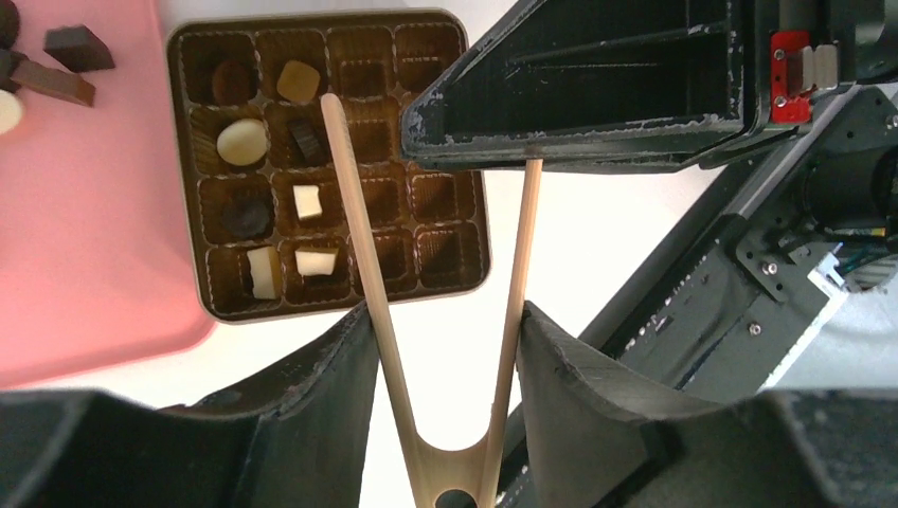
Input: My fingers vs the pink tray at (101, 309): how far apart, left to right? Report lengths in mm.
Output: 240 mm left
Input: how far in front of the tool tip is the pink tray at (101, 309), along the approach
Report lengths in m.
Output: 0.089 m
